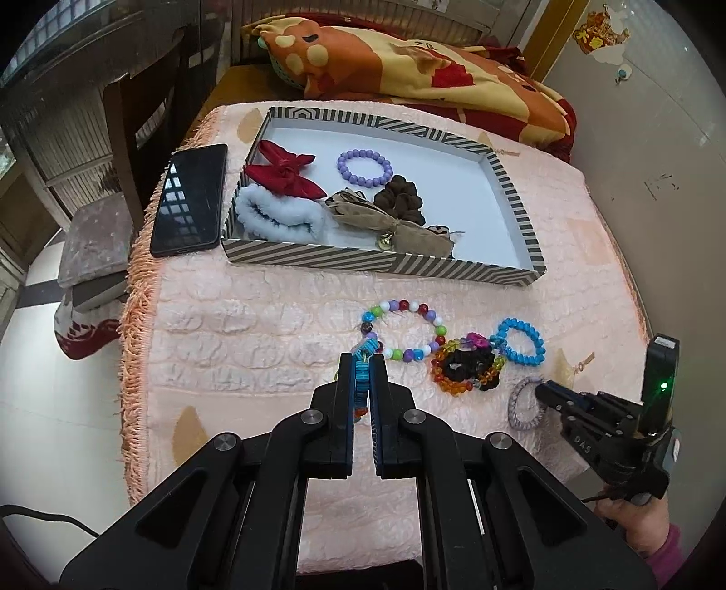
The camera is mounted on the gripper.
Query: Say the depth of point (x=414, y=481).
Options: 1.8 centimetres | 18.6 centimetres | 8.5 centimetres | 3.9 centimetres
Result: 18.6 centimetres
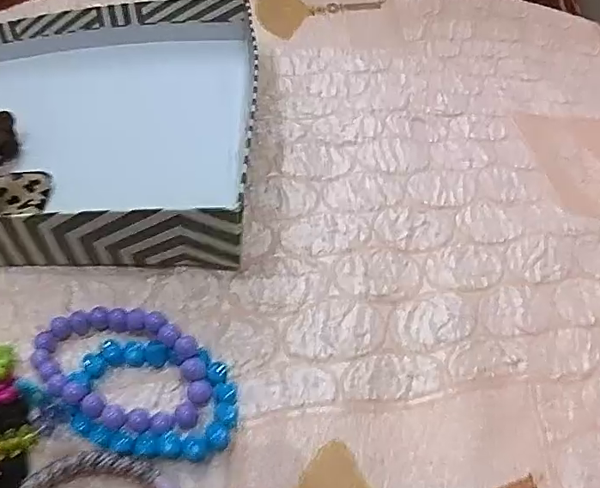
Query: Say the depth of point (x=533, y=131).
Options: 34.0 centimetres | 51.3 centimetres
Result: 34.0 centimetres
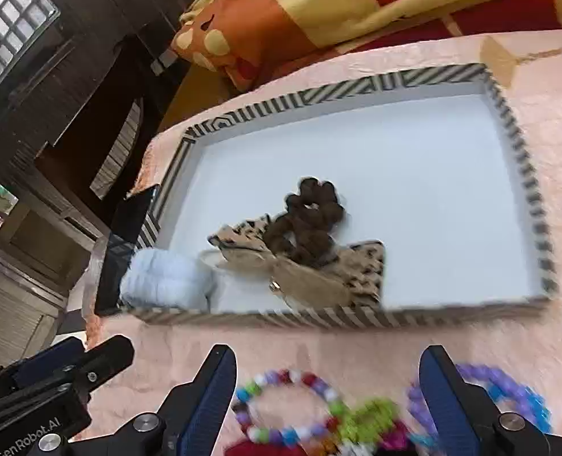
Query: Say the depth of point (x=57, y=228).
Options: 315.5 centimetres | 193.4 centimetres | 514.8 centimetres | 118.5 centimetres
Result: 118.5 centimetres
